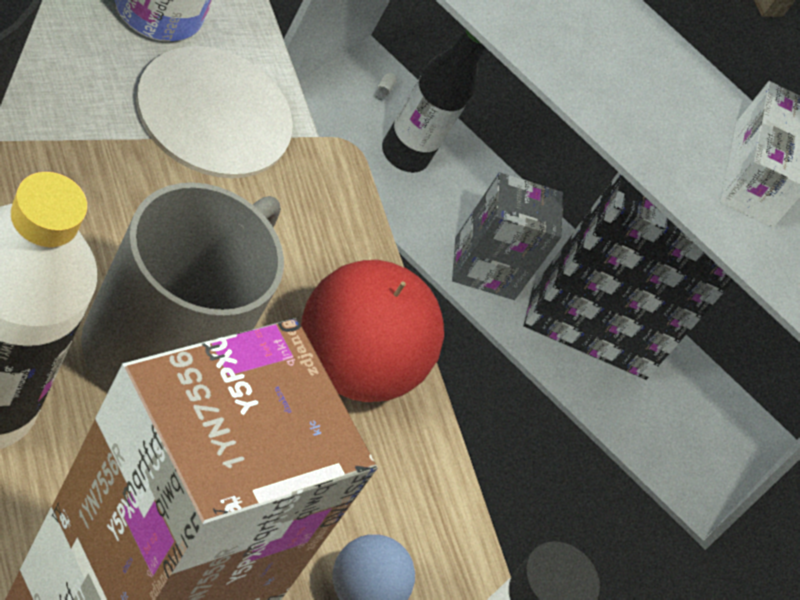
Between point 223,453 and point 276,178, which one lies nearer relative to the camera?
point 223,453

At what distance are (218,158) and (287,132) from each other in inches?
1.93

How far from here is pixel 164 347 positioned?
0.981 meters

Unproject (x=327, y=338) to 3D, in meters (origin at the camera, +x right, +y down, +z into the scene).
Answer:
(-0.036, 0.019, 1.034)

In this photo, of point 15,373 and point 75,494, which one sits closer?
point 75,494

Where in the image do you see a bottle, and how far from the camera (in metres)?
[39, 293], 0.890 metres

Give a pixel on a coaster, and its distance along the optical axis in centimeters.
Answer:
[214, 112], 114.6 centimeters

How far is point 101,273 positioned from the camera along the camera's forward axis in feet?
3.486

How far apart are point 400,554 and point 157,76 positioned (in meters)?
0.320

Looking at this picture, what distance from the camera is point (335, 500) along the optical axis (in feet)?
2.653

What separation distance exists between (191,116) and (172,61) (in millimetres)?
39

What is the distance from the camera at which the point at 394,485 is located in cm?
105.7

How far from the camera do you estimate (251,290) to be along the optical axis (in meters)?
1.023

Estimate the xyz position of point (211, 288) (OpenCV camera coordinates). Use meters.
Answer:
(-0.096, -0.006, 1.053)

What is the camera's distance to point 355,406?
1.075 m

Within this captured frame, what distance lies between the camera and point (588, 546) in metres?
2.188

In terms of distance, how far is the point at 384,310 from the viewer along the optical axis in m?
1.031

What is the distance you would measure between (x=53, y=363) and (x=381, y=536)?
7.08 inches

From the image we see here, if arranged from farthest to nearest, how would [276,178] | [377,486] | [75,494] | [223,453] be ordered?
[276,178] > [377,486] > [75,494] > [223,453]
